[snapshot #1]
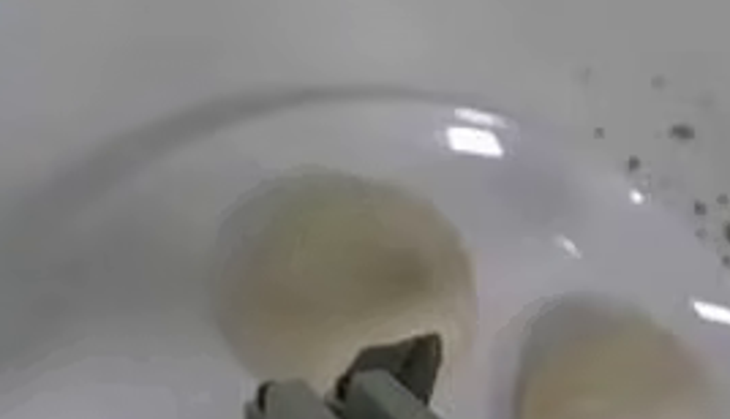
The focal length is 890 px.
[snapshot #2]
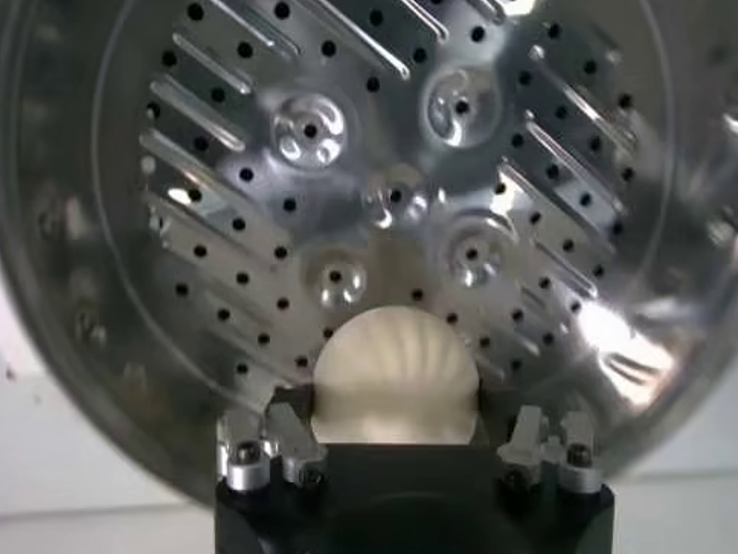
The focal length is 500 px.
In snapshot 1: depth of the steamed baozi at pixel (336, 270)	31 cm
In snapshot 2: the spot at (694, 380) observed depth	22 cm
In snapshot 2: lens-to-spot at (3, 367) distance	40 cm
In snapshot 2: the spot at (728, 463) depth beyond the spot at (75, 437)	8 cm
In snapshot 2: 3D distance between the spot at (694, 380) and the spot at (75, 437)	46 cm
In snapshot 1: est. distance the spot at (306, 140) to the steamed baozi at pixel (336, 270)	5 cm
